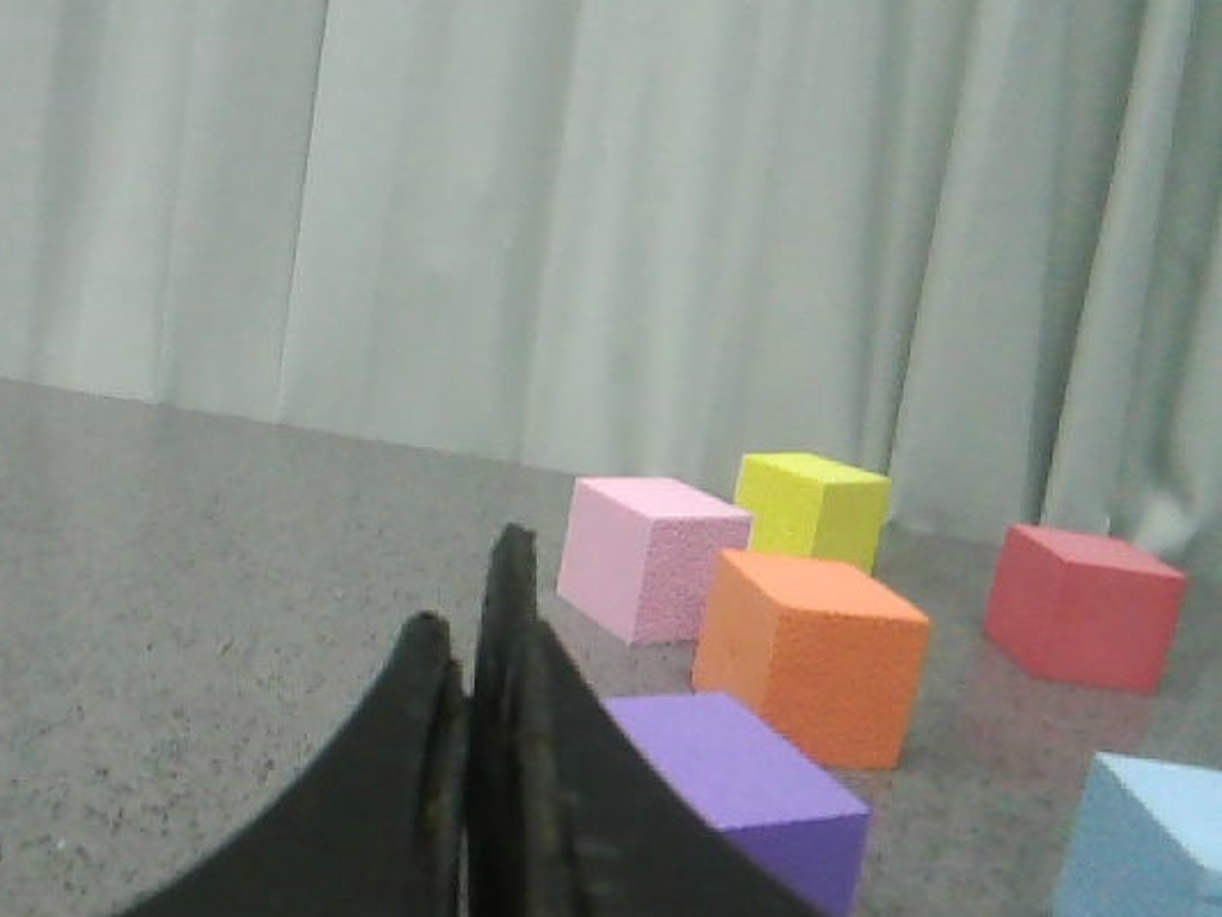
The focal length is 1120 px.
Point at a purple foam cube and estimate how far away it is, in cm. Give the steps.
Location: (741, 776)
Opposite edges: (643, 697), (858, 871)
Apparent size = √((858 − 643)² + (871 − 697)²) = 277 px
Actual size ≈ 6.7 cm
Distance = focal length × actual size ÷ apparent size = 1120 × 6.7 ÷ 277 = 27.1 cm
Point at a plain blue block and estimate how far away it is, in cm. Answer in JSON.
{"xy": [1138, 897], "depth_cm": 28.7}
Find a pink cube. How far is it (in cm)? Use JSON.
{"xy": [649, 535], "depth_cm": 49.4}
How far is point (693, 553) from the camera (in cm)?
50.9
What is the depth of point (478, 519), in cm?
66.7
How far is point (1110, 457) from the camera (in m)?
0.79
